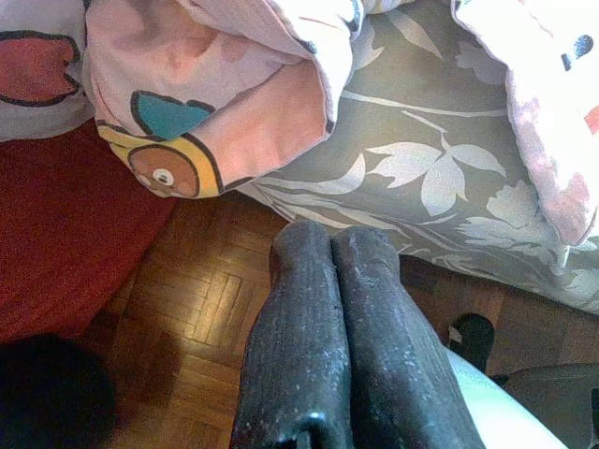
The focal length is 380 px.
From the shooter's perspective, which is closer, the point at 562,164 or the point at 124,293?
the point at 562,164

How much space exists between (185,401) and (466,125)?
60.0 cm

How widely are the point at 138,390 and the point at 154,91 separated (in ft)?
1.862

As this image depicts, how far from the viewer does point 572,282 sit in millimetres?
346

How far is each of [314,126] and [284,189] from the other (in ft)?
0.415

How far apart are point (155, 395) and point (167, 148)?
0.526m

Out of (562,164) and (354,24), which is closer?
(354,24)

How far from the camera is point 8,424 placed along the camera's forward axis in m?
0.401

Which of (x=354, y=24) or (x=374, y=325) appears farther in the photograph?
(x=354, y=24)

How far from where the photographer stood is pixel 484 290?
0.656 m

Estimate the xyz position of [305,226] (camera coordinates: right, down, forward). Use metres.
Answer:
(0.000, 0.001, 0.091)

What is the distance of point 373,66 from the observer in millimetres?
227

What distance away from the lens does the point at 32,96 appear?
0.238m

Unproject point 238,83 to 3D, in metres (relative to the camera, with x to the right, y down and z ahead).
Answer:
(-0.035, -0.074, 0.199)

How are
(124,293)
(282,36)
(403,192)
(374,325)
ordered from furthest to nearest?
(124,293)
(403,192)
(282,36)
(374,325)

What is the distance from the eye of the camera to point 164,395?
2.031ft

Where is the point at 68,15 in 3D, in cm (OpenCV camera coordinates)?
(-13.0, -11.5, 20.7)

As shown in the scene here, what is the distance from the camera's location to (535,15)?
7.96 inches

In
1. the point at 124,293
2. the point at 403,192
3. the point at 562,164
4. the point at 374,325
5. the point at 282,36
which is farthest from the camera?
the point at 124,293

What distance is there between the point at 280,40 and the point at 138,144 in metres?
0.132

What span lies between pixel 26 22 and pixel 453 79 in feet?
0.793

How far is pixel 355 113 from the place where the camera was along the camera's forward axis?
24.4cm

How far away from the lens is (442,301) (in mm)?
651
